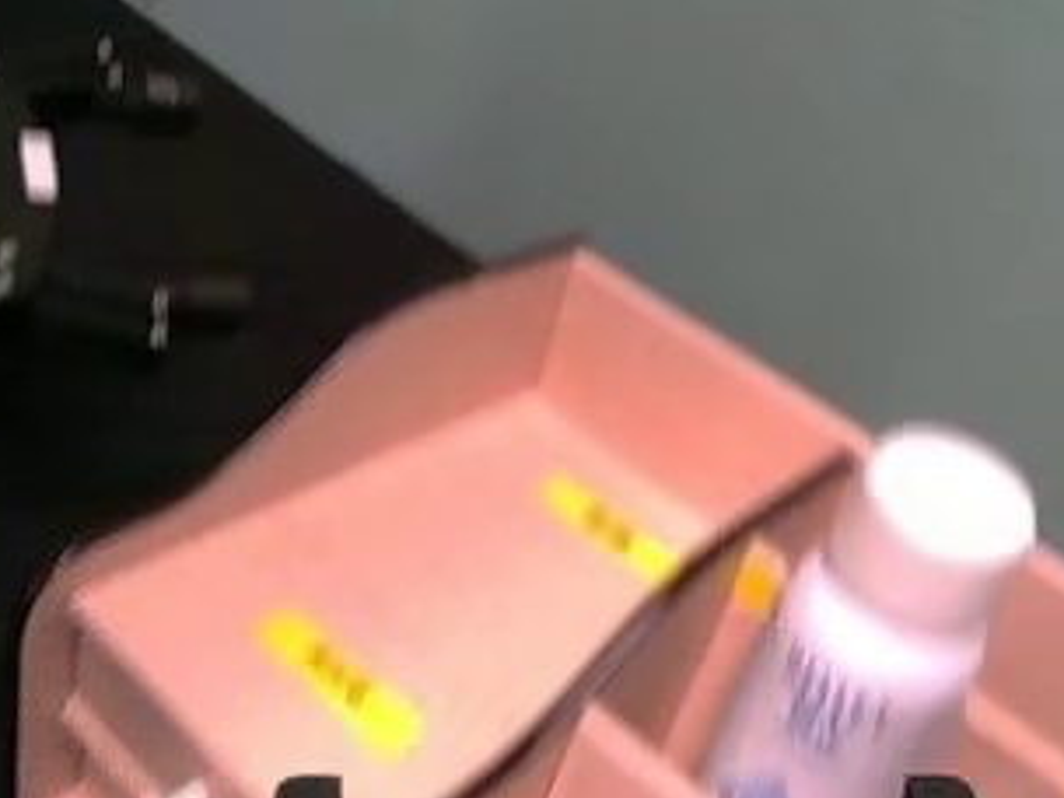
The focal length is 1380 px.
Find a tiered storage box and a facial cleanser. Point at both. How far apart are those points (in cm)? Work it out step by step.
Tiered storage box: pixel (439, 554), depth ≈ 37.6 cm
Facial cleanser: pixel (880, 642), depth ≈ 26.8 cm
Offset across the image ≈ 9.5 cm
Depth offset = 37.6 - 26.8 = 10.8 cm
Straight-line distance = √(offset across the image² + depth offset²) = √(9.5² + 10.8²) = 14.4 cm
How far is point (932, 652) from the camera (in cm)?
26.8
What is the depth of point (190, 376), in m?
0.551
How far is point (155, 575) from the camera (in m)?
0.342
